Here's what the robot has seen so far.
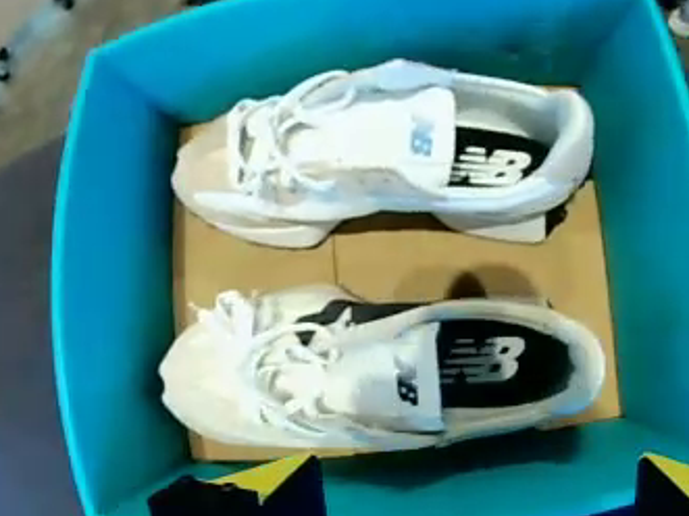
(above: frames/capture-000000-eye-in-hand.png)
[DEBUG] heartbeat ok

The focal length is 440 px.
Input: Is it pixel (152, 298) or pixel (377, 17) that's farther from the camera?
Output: Looks like pixel (152, 298).
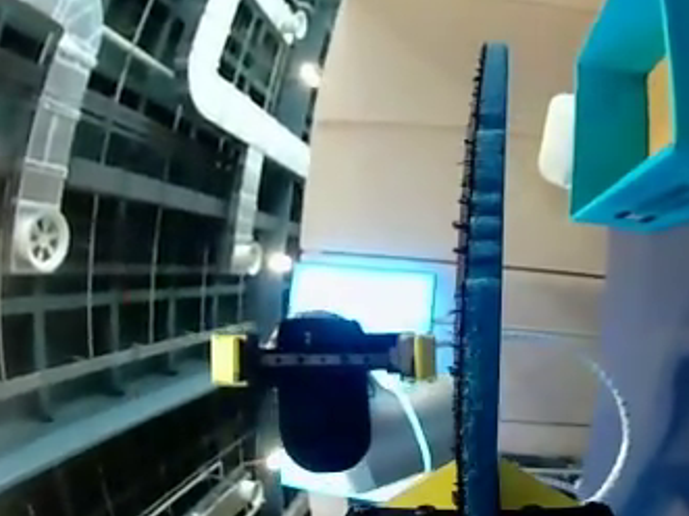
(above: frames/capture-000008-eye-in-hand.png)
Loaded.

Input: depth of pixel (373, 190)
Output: Maybe 2.062 meters.
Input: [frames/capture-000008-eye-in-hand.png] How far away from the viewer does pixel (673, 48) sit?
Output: Roughly 0.266 meters from the viewpoint.
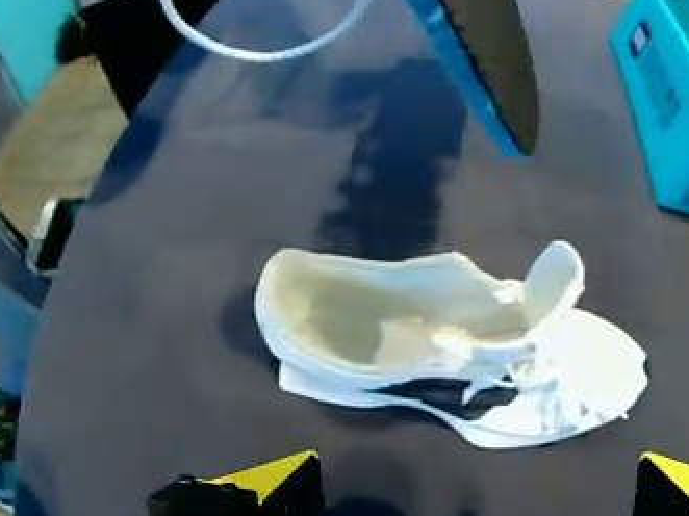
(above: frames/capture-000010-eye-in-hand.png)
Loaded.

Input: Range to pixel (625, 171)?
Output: Roughly 0.419 meters from the viewpoint.
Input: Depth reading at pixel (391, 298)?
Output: Approximately 0.295 meters.
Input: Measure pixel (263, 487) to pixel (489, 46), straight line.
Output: Looks like 0.103 meters.
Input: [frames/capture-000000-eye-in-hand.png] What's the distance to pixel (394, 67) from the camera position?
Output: 0.228 meters or so.
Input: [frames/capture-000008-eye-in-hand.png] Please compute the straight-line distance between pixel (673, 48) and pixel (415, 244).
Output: That's roughly 1.742 meters.
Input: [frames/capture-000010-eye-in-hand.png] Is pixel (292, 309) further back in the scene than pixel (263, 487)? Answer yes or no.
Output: Yes
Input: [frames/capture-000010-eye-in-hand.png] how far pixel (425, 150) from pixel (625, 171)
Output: It comes to 0.233 meters.
